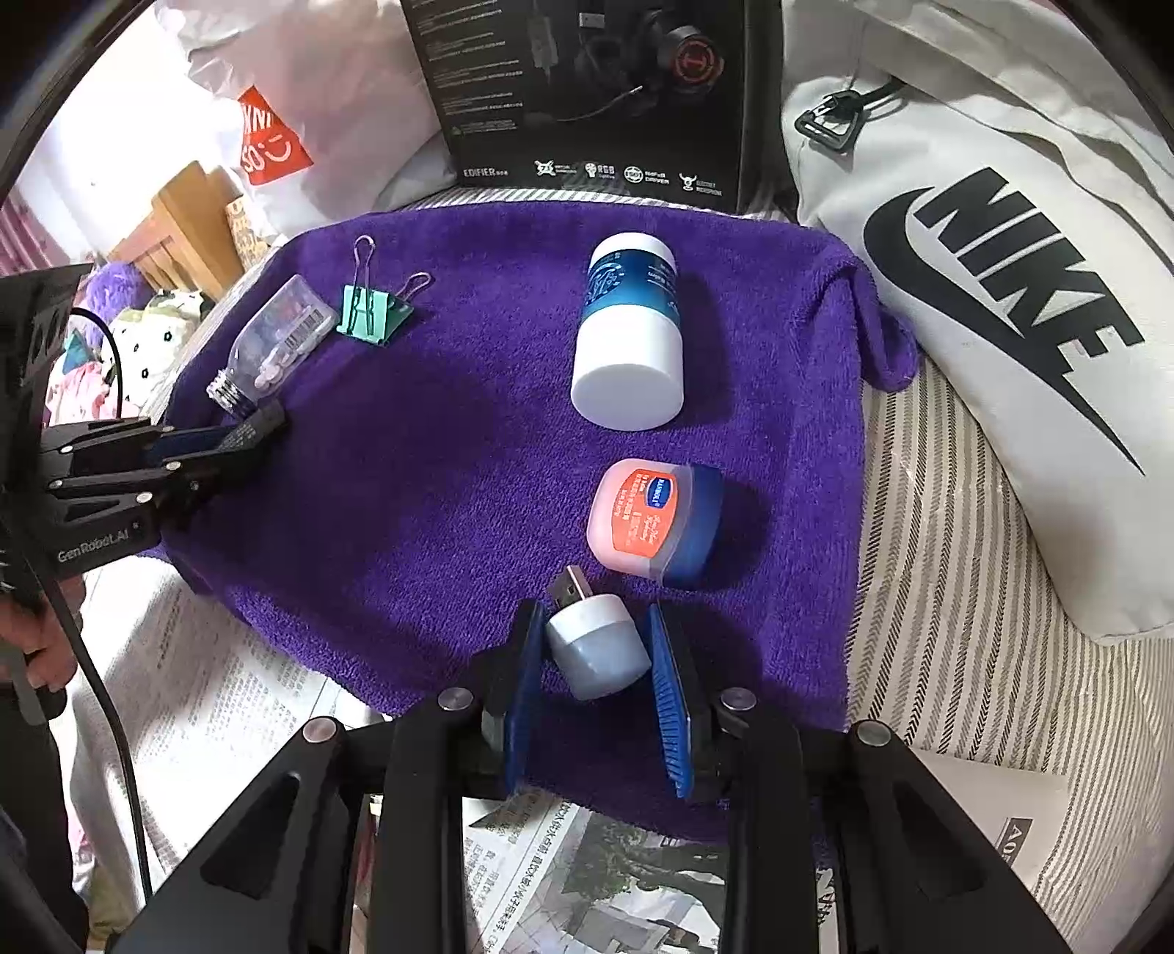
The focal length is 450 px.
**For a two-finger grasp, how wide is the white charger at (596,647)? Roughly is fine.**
Around 0.02 m.

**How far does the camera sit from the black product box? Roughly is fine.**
Around 0.18 m.

